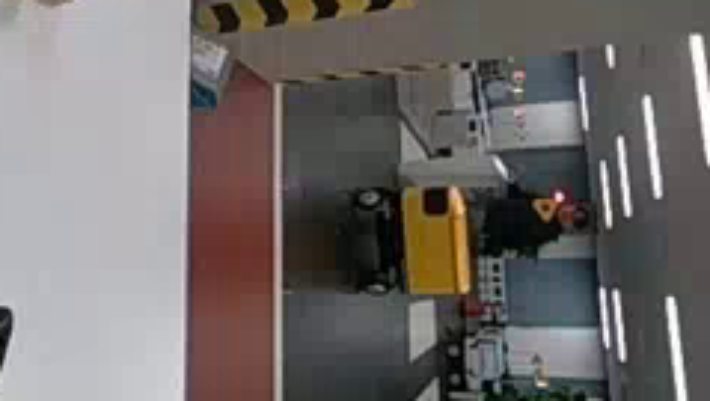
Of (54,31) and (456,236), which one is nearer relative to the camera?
(54,31)

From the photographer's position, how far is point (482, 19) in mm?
2404

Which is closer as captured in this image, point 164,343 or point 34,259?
point 34,259

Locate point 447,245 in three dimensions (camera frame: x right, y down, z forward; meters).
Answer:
(0.598, 0.292, 4.515)

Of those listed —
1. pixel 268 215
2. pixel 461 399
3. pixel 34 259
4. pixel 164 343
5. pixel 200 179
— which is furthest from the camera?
pixel 461 399

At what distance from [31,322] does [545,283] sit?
12059mm

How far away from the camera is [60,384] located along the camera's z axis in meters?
0.398

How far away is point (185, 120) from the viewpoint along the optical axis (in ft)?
1.870

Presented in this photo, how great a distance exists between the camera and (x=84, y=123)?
427mm

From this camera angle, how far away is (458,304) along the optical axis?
10.507 m

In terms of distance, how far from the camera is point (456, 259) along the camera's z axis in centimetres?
449.9

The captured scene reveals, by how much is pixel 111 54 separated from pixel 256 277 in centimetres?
239.4

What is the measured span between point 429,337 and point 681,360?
2651mm

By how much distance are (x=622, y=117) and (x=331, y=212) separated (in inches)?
264.89

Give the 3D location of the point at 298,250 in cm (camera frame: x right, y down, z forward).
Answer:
(-30.3, 25.9, 337.2)

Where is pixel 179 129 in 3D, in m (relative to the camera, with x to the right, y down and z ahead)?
(-0.158, -0.064, 0.561)

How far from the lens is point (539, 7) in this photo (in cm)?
233.7

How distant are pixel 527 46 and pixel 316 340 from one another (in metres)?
1.889

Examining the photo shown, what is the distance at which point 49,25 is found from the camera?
15.38 inches

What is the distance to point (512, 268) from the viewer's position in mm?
11981

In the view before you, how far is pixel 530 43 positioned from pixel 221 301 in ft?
5.231

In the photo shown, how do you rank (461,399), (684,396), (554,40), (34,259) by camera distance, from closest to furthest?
(34,259) < (554,40) < (684,396) < (461,399)

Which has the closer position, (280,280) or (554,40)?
(554,40)
